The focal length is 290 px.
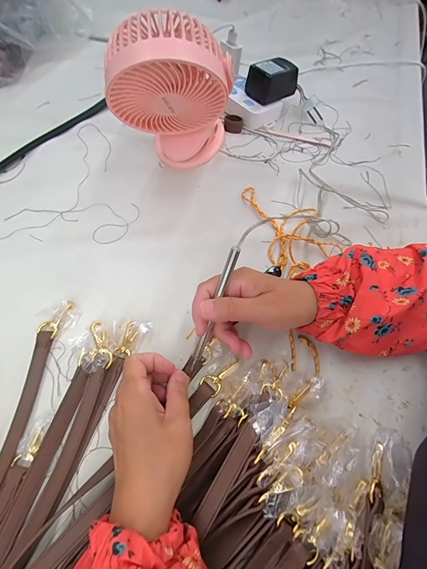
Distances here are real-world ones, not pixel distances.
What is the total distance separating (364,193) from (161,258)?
30.6cm

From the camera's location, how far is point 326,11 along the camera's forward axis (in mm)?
657

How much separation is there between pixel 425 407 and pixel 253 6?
85.9 centimetres

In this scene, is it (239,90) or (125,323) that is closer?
(125,323)

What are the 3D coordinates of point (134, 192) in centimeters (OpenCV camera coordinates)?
(-11.4, -13.3, 42.2)

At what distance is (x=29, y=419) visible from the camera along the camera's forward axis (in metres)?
0.287

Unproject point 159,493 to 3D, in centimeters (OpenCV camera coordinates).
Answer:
(-3.8, 14.5, 20.2)

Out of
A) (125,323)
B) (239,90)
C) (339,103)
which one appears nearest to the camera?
(125,323)

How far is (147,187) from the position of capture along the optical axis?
42.7 centimetres

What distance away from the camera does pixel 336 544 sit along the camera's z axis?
0.723ft

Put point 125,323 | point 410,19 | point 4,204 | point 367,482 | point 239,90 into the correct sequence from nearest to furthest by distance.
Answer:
point 367,482, point 125,323, point 4,204, point 239,90, point 410,19

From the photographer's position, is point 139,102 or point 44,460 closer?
point 44,460

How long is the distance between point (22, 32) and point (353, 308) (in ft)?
2.262

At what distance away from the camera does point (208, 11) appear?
2.237 feet

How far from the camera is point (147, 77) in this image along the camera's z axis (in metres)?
0.297

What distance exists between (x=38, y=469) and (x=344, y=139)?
59.5cm

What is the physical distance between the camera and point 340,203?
1.369 ft

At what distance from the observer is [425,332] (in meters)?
0.283

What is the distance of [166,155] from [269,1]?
571 mm

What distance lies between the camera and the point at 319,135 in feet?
1.567

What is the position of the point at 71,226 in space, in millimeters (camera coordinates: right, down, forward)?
(-194, -79, 396)

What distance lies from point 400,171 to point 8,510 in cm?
60.9

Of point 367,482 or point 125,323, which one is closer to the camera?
point 367,482
